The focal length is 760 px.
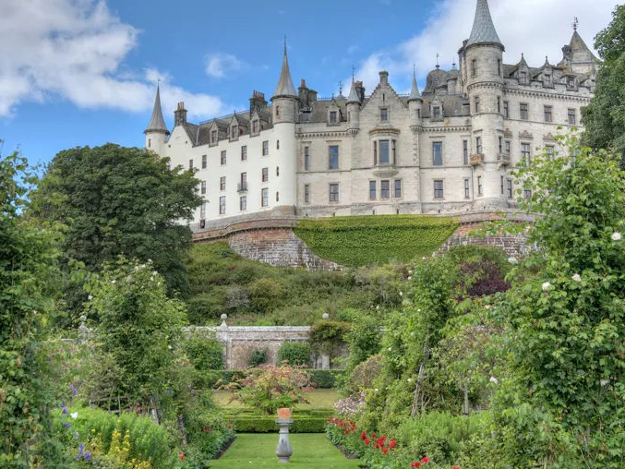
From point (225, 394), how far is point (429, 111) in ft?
121

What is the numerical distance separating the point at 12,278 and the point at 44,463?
1.70 metres

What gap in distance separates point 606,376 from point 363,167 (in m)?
51.7

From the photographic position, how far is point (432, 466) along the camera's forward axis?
9986 mm

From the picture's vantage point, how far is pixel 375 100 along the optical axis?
58449 millimetres

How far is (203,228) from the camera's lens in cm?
6234

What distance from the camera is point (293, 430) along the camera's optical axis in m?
20.4

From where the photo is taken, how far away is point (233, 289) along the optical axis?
42807 mm

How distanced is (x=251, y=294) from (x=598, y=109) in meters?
22.7

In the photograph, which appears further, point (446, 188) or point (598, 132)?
point (446, 188)

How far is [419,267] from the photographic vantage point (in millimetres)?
13541

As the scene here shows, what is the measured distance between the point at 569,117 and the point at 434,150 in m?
11.4

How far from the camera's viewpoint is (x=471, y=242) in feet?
158

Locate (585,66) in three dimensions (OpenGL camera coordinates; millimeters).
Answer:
(23149, 14186, -62691)

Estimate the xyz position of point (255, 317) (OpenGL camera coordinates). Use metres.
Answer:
(-3.03, -4.38, -40.66)

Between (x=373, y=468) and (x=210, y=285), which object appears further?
(x=210, y=285)

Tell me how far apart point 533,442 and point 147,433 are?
538 cm

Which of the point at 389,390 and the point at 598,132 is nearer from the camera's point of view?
the point at 389,390

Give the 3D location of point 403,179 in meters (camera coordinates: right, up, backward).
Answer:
(7.00, 4.21, -57.43)

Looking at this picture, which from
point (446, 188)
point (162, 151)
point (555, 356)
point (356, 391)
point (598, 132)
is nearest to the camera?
point (555, 356)

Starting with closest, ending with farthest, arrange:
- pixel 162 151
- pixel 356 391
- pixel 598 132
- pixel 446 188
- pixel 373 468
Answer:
pixel 373 468
pixel 356 391
pixel 598 132
pixel 446 188
pixel 162 151

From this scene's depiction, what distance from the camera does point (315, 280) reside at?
153ft

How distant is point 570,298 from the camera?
6.77 metres
